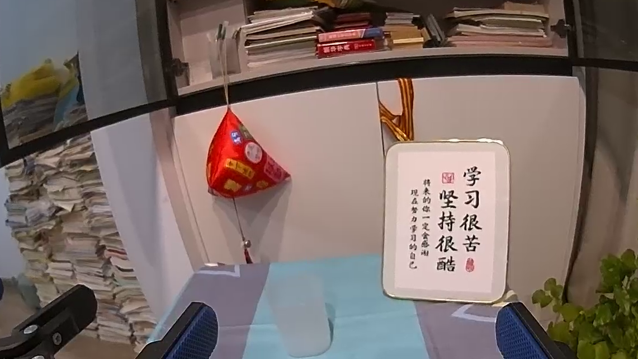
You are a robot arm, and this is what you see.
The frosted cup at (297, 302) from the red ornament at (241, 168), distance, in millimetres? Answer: 385mm.
